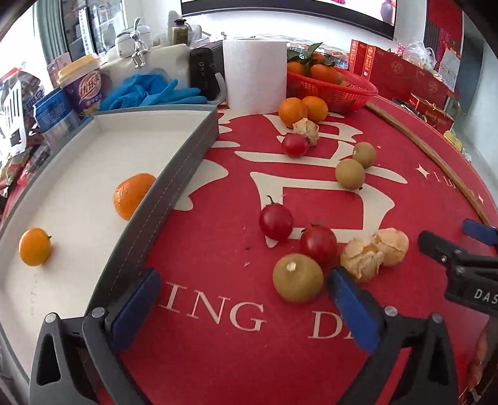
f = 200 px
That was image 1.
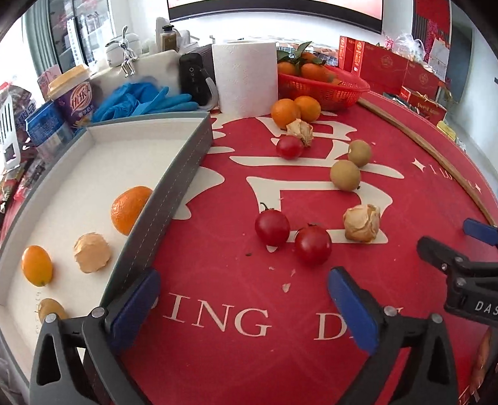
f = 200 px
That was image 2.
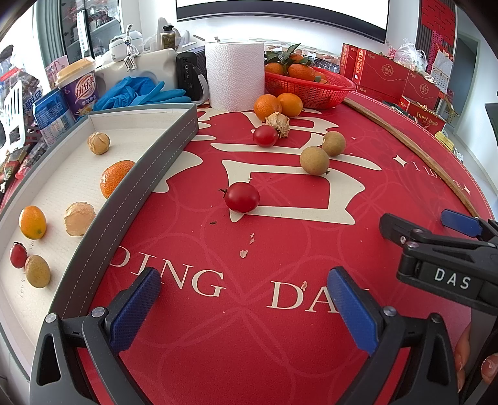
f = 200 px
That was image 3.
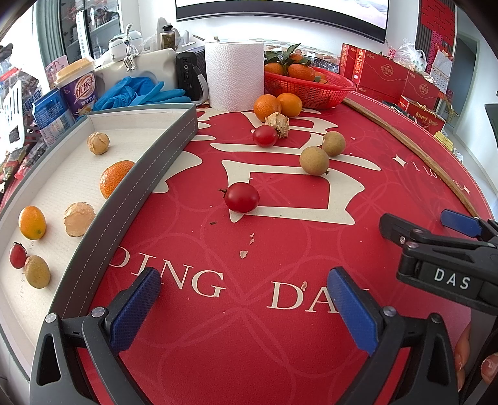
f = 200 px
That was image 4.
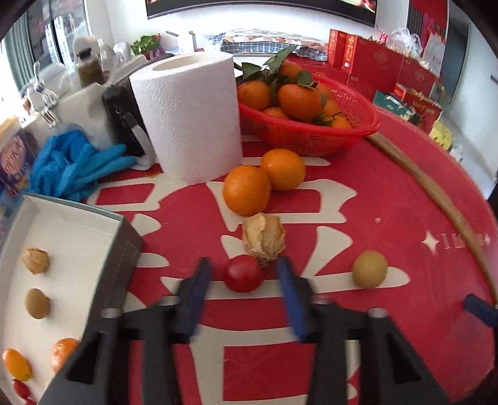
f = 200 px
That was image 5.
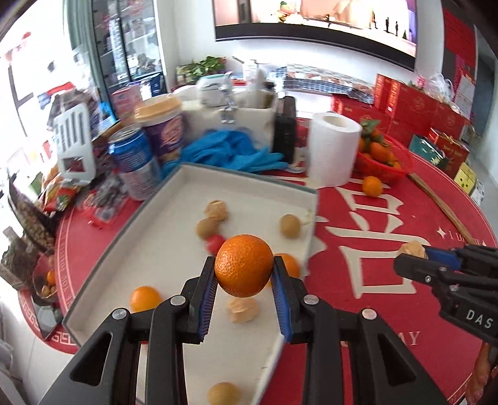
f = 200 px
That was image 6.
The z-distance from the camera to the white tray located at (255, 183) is 26.8 cm.
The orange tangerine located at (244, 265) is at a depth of 9.5 cm.
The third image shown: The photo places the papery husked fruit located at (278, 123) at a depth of 19.2 cm.
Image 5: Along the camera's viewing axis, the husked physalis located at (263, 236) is 11.2 cm out.
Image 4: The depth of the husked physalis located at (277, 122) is 19.2 cm.
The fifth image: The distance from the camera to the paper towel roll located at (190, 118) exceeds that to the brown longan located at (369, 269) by 2.1 cm.
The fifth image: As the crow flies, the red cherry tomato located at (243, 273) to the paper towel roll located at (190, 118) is 10.4 cm.
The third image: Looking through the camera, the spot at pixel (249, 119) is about 24.0 cm away.
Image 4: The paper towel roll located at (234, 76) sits 21.5 cm from the camera.
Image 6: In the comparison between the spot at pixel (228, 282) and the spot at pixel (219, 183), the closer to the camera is the spot at pixel (228, 282).
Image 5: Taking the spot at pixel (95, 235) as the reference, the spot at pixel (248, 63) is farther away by 2.7 cm.
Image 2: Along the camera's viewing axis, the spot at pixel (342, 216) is 13.9 cm out.
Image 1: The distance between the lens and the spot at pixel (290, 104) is 19.2 cm.
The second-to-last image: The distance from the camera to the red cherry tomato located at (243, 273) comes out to 10.4 cm.
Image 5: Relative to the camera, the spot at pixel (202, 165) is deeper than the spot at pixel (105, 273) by 6.9 cm.
